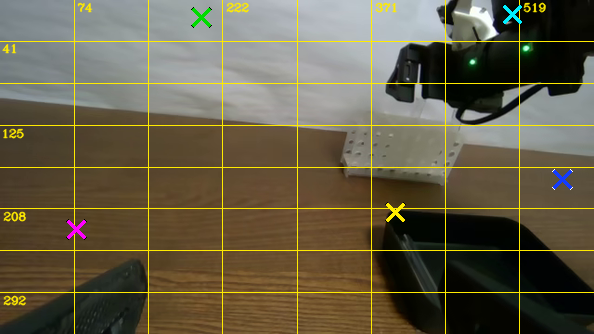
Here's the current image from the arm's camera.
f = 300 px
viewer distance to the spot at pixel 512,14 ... 25.8 cm.
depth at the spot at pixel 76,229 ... 32.3 cm.
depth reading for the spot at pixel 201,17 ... 52.5 cm.
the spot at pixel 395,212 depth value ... 35.2 cm.
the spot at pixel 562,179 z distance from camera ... 60.7 cm.
